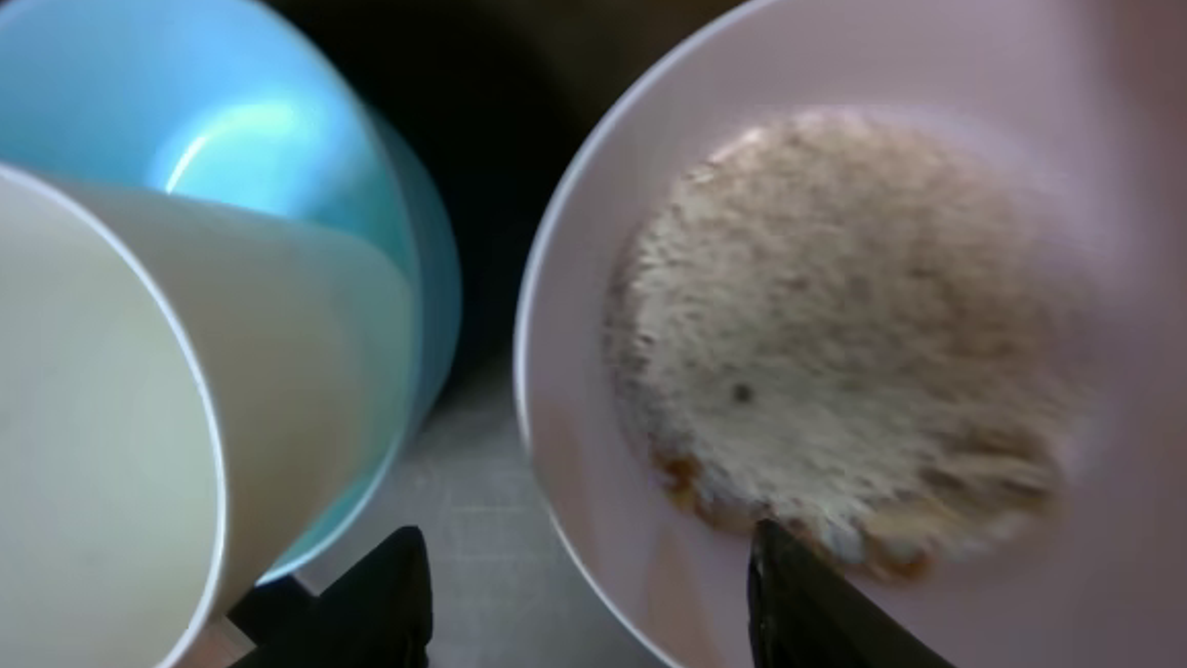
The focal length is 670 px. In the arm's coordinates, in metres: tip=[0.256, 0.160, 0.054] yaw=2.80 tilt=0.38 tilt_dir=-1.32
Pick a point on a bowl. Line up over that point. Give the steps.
Bowl: at (1007, 85)
Where the gripper would land: (632, 467)
Gap right in the image ≈ 0.071 m
Gap up in the image ≈ 0.079 m
Image right, in the arm's axes = (cos(yaw), sin(yaw)) = (cos(2.80), sin(2.80)) = (-0.942, 0.335)
Image up, in the arm's axes = (-sin(yaw), cos(yaw)) = (-0.335, -0.942)
Move = gap right × image right + gap up × image up = 0.071 × (-0.942, 0.335) + 0.079 × (-0.335, -0.942) = (-0.093, -0.051) m
Goal = tip + move = (0.256, 0.160) + (-0.093, -0.051) = (0.163, 0.109) m
Distance to move = √((-0.093)² + (-0.051)²) = 0.106 m
Lined up before the move (within 0.02 m)? 0.106 ≥ 0.02, so no
